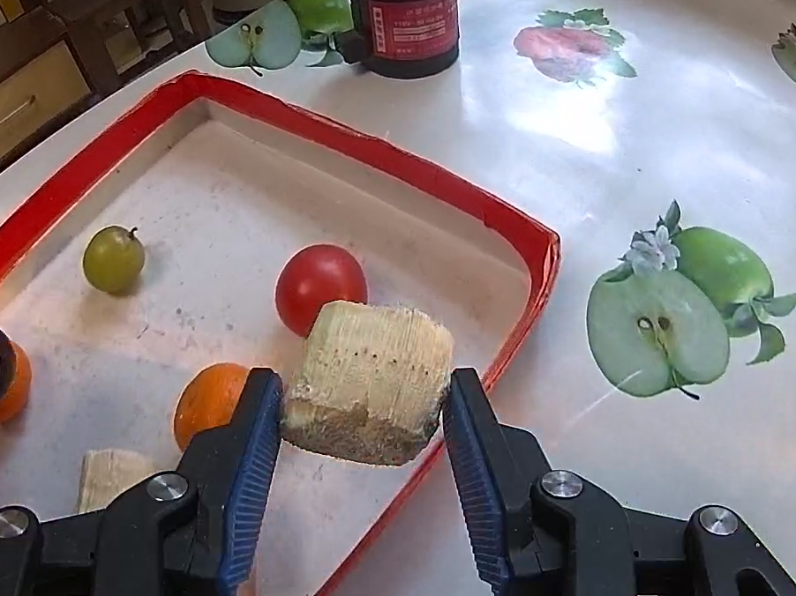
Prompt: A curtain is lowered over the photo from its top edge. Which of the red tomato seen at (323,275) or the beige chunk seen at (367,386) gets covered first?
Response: The red tomato.

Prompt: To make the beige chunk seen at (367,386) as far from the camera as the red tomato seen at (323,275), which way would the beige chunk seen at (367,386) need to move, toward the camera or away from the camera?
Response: Away from the camera.

